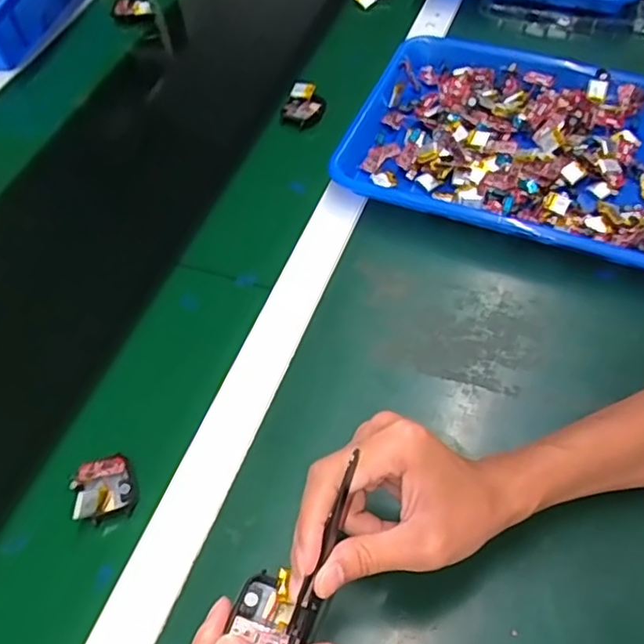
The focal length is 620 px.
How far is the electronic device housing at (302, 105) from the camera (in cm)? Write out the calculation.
Edge pixels: (314, 84), (292, 126)
Physical size ≈ 5.0 cm
Size in pixels = √((314 − 292)² + (126 − 84)²) = 47 px
Depth = focal length × physical size ÷ size in pixels = 620 × 5.0 ÷ 47 = 66.0 cm
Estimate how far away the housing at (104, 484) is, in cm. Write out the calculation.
Edge pixels: (99, 459), (99, 522)
Physical size ≈ 4.4 cm
Size in pixels = 522 − 459 = 63 px
Depth = focal length × physical size ÷ size in pixels = 620 × 4.4 ÷ 63 = 43.3 cm
